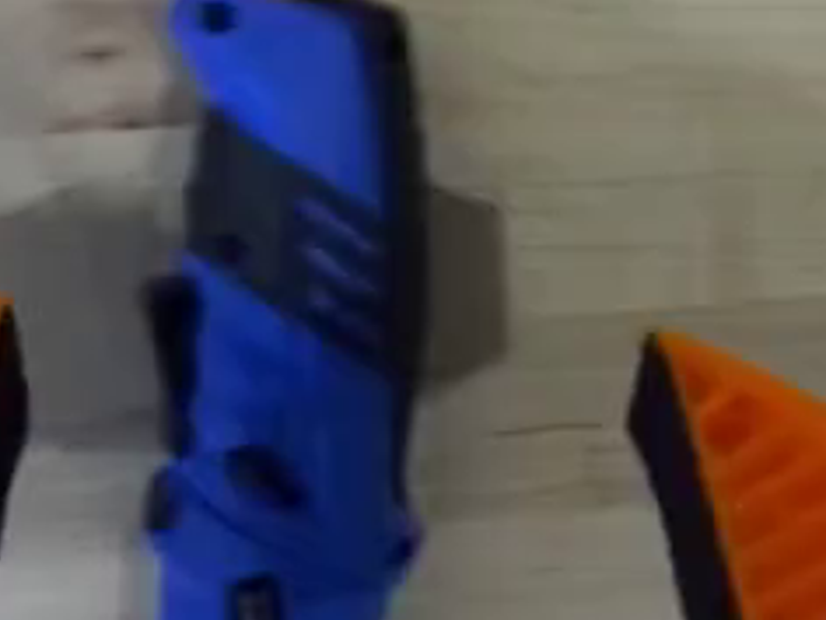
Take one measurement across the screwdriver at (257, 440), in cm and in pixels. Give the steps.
Actual size ≈ 4.9 cm
Endpoints: (163, 436), (408, 447)
Apparent size = sqrt((408 - 163)^2 + (447 - 436)^2) = 245 px
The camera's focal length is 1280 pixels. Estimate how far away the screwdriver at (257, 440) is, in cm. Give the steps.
Depth = focal length * actual size / apparent size = 1280 * 4.9 / 245 = 25.6 cm
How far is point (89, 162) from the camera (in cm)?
26.8
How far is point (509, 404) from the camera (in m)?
0.29
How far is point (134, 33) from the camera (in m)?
0.26
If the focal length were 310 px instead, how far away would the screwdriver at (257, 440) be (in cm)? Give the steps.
Depth = focal length * actual size / apparent size = 310 * 4.9 / 245 = 6.2 cm
